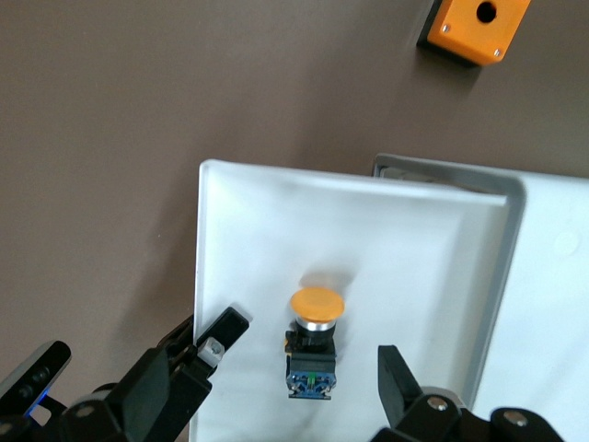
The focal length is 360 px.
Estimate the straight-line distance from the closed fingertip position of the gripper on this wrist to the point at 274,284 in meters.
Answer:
0.08

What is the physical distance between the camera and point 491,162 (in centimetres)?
46.4

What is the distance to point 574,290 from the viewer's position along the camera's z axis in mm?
225

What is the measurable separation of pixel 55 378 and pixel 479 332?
260 mm

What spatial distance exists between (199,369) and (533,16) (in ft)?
1.71

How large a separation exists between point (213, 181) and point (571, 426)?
0.988 feet

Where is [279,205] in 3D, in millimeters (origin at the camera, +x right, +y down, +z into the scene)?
(-11, -10, 225)

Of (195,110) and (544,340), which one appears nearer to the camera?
(544,340)

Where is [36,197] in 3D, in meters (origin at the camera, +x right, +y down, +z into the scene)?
(-0.323, -0.031, 0.437)

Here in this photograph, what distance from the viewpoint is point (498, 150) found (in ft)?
1.51

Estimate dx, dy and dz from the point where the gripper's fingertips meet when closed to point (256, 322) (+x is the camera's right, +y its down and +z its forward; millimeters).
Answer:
(-18, 11, 86)

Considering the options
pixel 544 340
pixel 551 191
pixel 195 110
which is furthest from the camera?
pixel 195 110

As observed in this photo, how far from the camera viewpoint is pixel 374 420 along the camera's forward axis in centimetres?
28.5

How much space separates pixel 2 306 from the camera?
47.2 centimetres

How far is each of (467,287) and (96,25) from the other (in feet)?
1.50

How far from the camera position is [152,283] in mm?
477

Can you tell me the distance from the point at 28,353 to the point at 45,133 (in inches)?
12.05

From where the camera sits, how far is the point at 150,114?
1.387 feet

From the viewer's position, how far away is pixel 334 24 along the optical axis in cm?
41.0

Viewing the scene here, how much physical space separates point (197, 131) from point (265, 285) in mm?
263

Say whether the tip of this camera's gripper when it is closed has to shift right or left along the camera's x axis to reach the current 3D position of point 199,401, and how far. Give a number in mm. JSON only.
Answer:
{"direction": "left", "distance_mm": 50}

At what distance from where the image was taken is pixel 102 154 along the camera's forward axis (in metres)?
0.43

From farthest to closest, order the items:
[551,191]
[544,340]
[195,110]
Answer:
[195,110], [544,340], [551,191]

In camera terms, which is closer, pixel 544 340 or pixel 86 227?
pixel 544 340

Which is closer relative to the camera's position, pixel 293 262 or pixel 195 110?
pixel 293 262

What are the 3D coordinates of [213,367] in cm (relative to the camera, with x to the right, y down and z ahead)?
(-5.3, 9.3, 22.8)

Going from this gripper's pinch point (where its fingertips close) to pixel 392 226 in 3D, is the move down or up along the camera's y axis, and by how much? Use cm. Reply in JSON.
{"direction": "up", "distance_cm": 5.7}
